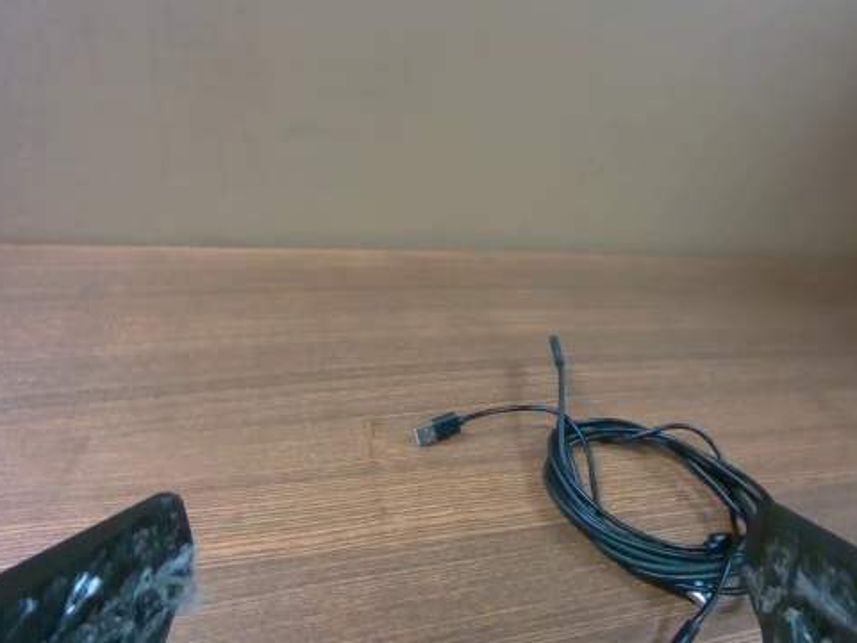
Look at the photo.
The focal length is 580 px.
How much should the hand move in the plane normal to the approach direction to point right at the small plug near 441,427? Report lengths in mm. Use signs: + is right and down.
(-22, 151)
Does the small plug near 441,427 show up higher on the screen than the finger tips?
yes
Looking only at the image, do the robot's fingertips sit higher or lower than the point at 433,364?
lower
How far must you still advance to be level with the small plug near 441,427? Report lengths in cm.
23.2
